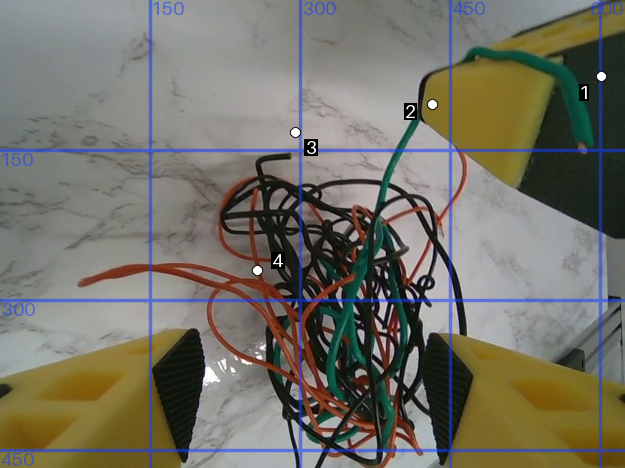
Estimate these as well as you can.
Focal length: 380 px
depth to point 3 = 20.2cm.
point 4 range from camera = 18.9cm.
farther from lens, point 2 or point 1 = Point 2.
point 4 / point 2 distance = 11.2cm.
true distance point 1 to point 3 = 13.9cm.
